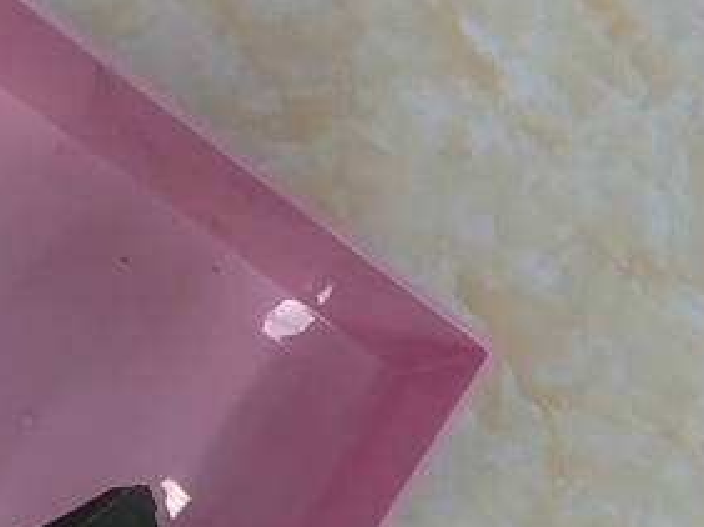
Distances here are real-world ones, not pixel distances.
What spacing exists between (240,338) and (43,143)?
0.250 feet

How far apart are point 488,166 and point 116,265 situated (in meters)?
0.123

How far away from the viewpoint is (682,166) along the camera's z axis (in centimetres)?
34.4

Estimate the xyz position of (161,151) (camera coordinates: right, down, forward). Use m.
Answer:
(-0.048, -0.027, 0.255)

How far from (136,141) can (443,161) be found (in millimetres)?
105

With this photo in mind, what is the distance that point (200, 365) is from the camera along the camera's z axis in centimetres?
28.5

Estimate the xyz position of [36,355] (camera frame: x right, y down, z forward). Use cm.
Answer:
(-8.7, 2.6, 27.4)

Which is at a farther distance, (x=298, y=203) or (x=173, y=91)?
(x=173, y=91)

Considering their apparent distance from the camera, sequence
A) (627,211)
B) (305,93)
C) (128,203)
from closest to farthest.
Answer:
(128,203) < (305,93) < (627,211)

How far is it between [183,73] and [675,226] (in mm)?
172

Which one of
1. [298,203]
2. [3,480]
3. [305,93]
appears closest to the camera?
[298,203]

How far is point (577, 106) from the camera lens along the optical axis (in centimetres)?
33.6

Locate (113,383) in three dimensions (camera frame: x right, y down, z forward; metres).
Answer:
(-0.067, 0.034, 0.278)

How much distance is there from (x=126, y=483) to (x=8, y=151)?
0.097 m

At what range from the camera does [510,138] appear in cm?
32.8

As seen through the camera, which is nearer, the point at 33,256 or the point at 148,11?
the point at 33,256

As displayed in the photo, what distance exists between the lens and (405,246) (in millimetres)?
312

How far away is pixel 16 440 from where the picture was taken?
268 millimetres

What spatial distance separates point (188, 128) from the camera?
0.754 feet

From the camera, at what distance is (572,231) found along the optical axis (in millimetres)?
328

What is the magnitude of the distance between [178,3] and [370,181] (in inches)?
3.02

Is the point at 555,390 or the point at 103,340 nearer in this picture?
the point at 103,340

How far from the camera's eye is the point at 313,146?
0.309 meters
